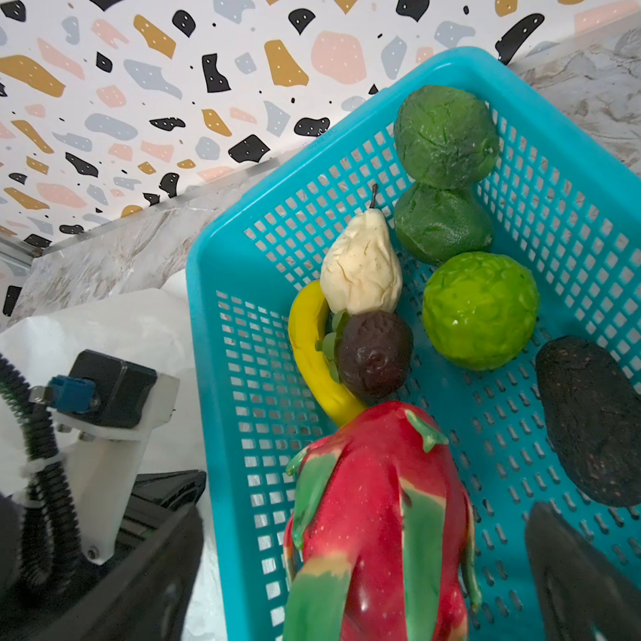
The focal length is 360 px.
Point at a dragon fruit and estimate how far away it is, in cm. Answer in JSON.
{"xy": [382, 461], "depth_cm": 17.2}
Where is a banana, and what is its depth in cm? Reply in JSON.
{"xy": [306, 344], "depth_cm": 29.7}
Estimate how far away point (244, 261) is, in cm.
30.3
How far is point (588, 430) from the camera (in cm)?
18.0
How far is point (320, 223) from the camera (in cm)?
30.6
